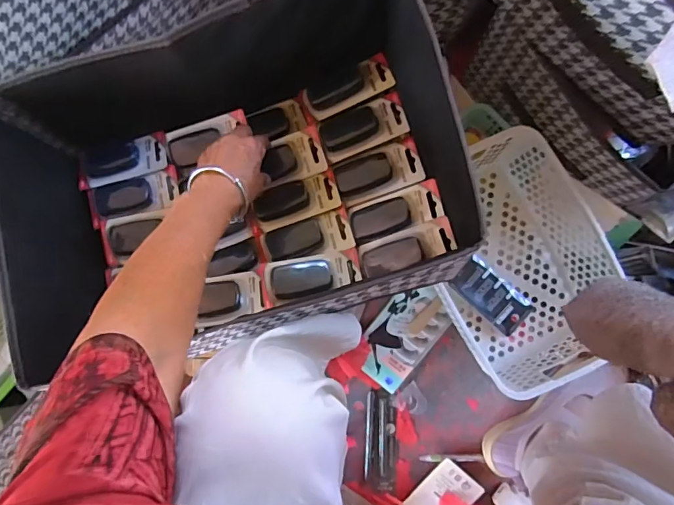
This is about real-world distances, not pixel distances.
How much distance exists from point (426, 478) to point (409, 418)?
9.1 centimetres

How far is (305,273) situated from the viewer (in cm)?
48.7

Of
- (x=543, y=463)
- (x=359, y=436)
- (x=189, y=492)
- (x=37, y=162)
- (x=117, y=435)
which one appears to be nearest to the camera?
(x=117, y=435)

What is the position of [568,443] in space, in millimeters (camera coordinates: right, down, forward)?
(280, 233, 557)

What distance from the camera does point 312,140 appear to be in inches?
21.24

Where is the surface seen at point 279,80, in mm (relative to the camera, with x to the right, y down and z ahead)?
(-66, -193, 521)

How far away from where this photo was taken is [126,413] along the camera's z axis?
224mm

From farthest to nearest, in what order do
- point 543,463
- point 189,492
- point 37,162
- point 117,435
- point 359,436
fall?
point 359,436
point 543,463
point 37,162
point 189,492
point 117,435

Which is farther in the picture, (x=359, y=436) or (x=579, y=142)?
(x=359, y=436)

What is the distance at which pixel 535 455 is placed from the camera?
557 mm

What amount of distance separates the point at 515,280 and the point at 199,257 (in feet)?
1.508

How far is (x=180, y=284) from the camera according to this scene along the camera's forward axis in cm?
31.7

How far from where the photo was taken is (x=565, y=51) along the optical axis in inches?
19.62

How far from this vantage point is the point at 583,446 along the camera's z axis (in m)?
0.544

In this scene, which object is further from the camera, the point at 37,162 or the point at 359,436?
the point at 359,436

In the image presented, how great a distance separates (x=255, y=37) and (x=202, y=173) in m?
0.139

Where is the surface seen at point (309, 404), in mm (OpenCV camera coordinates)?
(-17, 94, 273)

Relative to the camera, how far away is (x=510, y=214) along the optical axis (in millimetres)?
657

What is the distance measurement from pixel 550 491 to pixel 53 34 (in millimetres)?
758

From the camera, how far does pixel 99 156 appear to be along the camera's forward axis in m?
0.553

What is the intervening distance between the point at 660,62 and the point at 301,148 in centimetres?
33.6

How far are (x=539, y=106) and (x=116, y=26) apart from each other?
0.540m

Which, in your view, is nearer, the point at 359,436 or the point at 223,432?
the point at 223,432
